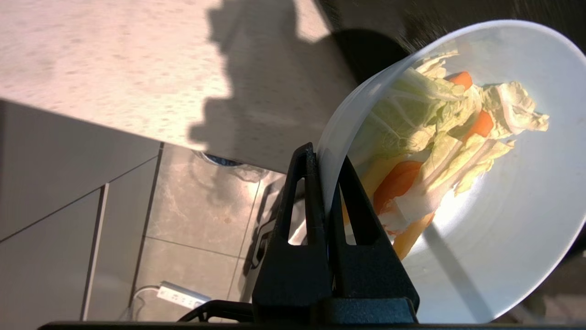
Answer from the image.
Query: How far from the camera would you say the scraps at <439, 137> is, in m? Just the number.
Result: 0.125
Query: Depth check: is the spot at <393, 136> in front of the spot at <86, 182> from the camera's point of view?
Result: Yes
Query: What's the camera's distance to the spot at <453, 173>, in m? Just the number.
Result: 0.125
Query: Let me know the depth of the spot at <166, 316>. Use m. Just the number.
Result: 1.249
Query: Estimate the camera's range to the spot at <326, 73>. Use m. Just the number.
Result: 0.264
